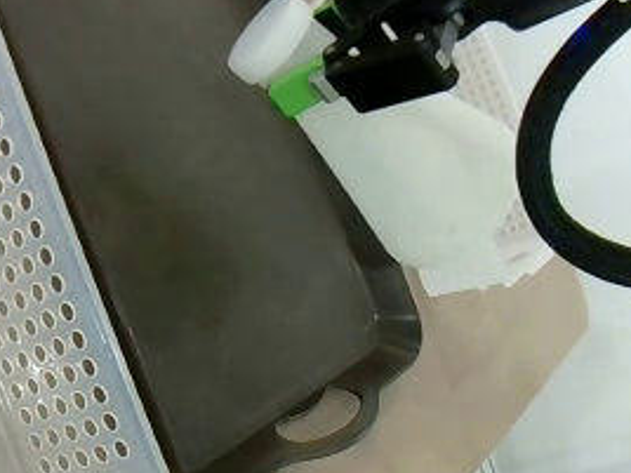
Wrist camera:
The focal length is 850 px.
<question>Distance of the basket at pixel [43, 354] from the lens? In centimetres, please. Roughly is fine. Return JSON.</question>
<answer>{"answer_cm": 34}</answer>
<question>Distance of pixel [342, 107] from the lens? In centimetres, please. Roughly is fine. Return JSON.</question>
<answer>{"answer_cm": 45}</answer>
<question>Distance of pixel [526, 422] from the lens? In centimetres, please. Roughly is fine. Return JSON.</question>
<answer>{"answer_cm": 181}</answer>
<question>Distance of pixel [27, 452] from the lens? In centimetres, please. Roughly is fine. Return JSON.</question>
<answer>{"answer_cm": 35}</answer>
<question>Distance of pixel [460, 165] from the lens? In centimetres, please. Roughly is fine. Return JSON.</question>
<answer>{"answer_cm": 49}</answer>
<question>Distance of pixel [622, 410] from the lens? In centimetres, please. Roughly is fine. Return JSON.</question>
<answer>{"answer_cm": 170}</answer>
